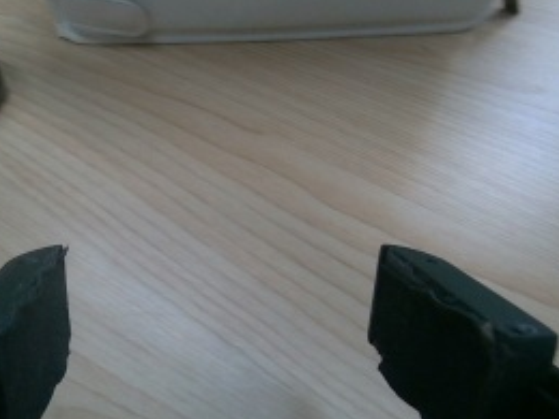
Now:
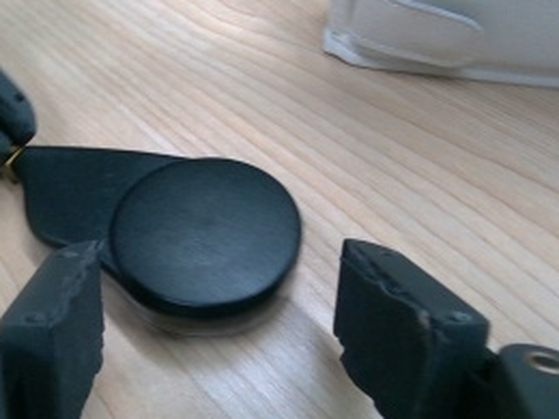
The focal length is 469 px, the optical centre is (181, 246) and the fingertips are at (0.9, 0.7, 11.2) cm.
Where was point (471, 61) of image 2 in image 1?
[146, 30]
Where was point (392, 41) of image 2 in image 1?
[93, 22]
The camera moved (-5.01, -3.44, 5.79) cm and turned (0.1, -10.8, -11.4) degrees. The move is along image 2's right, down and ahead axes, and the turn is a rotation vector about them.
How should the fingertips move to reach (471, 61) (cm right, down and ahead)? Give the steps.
In image 1: (146, 30)
Lens distortion: small
With the camera's turn undone = (146, 30) rotated by (-0.1, 10.8, 11.4) degrees = (278, 34)
Disparity in x = 278 − 471 = -193 px
Pixels from centre = 278 − 181 = 97 px
Depth = (focal length × move right − pixels from centre × move ahead) / disparity = (469 × (-5.01) − 97 × 5.79) / (-193) = (-2349.69 − 561.63) / (-193) = -2911.32 / (-193) = 15.1 cm
Right of the camera = (x − centre x) × depth / focal length = (471 − 181) × 15.1 / 469 = 9.3 cm
Down from the camera = (y − centre y) × depth / focal length = (61 − 246) × 15.1 / 469 = -6.0 cm
From the fingertips = (right, down, depth) − fingertips = (9.3, -6.0, 15.1) − (0.9, 0.7, 11.2) = (8.4, -6.7, 3.9) cm
Between the fingers? no
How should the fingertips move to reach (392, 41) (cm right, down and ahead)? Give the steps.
In image 1: (93, 22)
Lens distortion: small
With the camera's turn undone = (93, 22) rotated by (-0.1, 10.8, 11.4) degrees = (227, 21)
Disparity in x = 227 − 392 = -165 px
Pixels from centre = 227 − 181 = 46 px
Depth = (focal length × move right − pixels from centre × move ahead) / disparity = (469 × (-5.01) − 46 × 5.79) / (-165) = (-2349.69 − 266.34) / (-165) = -2616.03 / (-165) = 15.9 cm
Right of the camera = (x − centre x) × depth / focal length = (392 − 181) × 15.9 / 469 = 7.2 cm
Down from the camera = (y − centre y) × depth / focal length = (41 − 246) × 15.9 / 469 = -6.9 cm
From the fingertips = (right, down, depth) − fingertips = (7.2, -6.9, 15.9) − (0.9, 0.7, 11.2) = (6.3, -7.6, 4.7) cm
Between the fingers? no
